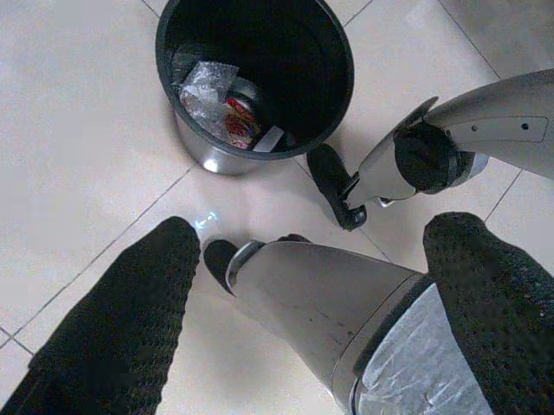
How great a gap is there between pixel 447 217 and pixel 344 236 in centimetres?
57.9

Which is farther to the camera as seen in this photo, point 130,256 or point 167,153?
point 167,153

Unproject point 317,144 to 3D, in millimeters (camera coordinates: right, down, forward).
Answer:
(45, -73, 412)

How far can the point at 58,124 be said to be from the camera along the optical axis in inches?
22.07

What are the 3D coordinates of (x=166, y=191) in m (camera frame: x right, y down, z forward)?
(-0.191, -0.026, 0.599)

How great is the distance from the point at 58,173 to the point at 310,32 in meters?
0.44

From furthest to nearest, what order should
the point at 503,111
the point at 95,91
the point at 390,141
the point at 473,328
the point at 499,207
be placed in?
the point at 499,207, the point at 95,91, the point at 390,141, the point at 503,111, the point at 473,328

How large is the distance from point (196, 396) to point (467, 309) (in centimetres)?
59.2

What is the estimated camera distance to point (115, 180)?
0.58m

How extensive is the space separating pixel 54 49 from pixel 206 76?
250 mm

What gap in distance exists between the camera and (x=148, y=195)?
0.59 m

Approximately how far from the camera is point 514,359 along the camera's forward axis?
6.5 centimetres

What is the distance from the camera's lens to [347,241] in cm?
66.6

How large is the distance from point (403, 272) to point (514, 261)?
97 millimetres

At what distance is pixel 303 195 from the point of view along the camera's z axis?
0.65 metres

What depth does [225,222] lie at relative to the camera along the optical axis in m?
0.61

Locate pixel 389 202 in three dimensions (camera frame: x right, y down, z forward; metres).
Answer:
(0.168, -0.006, 0.534)

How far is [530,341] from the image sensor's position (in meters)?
0.06

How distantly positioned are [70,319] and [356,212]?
606 millimetres

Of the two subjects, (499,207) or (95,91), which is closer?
(95,91)

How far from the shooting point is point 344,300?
6.61 inches

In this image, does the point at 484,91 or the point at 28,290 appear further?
the point at 28,290

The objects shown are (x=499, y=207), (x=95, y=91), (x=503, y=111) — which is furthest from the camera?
(x=499, y=207)
